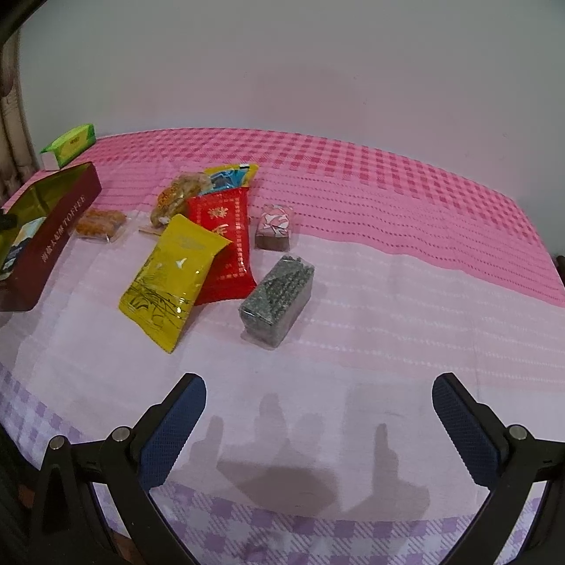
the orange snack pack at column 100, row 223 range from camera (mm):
224
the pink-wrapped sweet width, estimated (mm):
32
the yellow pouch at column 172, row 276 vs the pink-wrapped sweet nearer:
yellow pouch
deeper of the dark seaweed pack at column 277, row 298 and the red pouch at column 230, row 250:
red pouch
